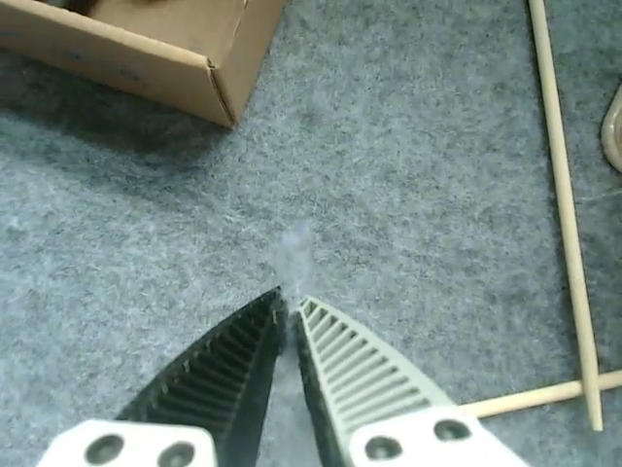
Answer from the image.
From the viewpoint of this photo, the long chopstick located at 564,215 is 18 centimeters away.
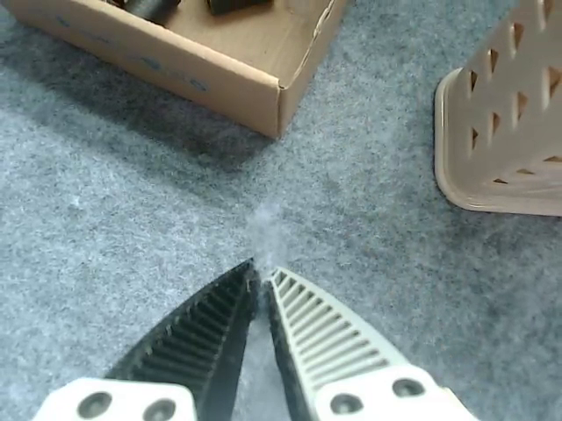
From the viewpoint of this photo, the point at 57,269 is 18 centimeters away.
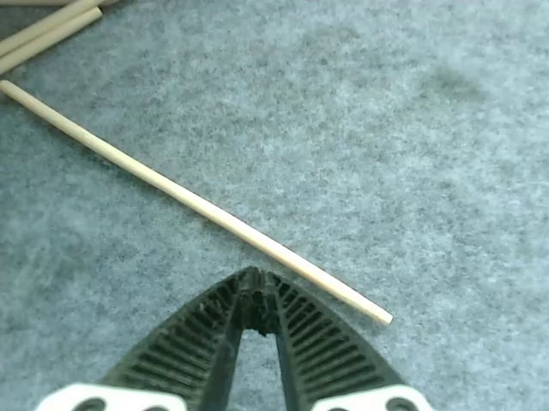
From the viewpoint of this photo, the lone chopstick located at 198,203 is 15 centimeters away.
